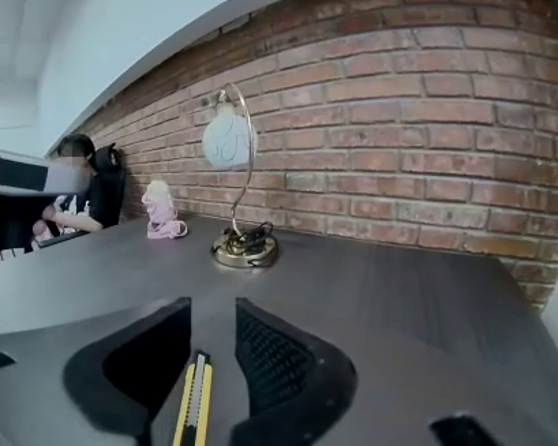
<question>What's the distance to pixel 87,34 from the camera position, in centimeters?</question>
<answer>58.5 cm</answer>
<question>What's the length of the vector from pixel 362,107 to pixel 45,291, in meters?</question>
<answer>0.837 m</answer>
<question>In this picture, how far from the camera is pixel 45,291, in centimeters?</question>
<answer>24.5 cm</answer>
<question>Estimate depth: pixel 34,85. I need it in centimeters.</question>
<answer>135.7 cm</answer>
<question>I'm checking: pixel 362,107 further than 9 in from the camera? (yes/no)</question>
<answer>yes</answer>
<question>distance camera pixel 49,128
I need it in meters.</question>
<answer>1.336 m</answer>
